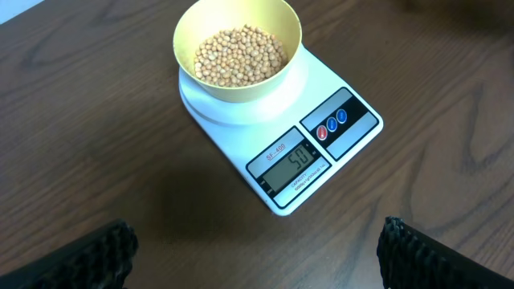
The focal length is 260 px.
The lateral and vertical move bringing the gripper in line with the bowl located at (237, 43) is twenty-three millimetres left and forty-seven millimetres up.
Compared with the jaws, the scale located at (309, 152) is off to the right.
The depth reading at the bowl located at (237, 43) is two hundred seventy-eight millimetres.
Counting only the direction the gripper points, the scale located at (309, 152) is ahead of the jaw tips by one hundred sixty millimetres.
